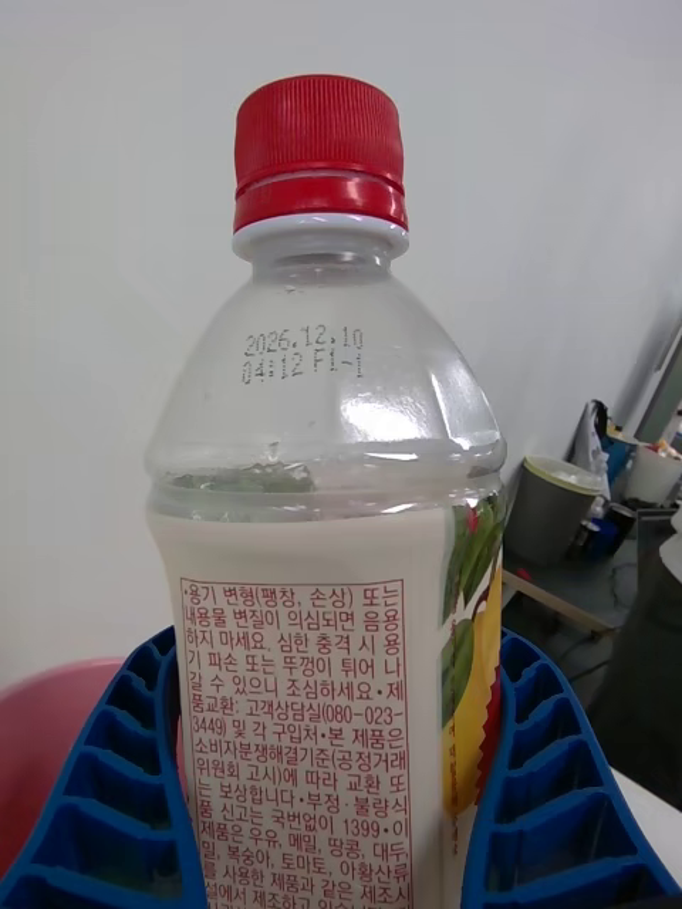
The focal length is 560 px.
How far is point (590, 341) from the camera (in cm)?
140.8
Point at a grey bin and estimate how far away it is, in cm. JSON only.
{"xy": [547, 506], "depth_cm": 137.6}
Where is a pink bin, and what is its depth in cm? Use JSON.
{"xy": [39, 725], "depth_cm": 29.1}
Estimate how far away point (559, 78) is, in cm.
67.8
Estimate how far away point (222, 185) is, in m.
0.353
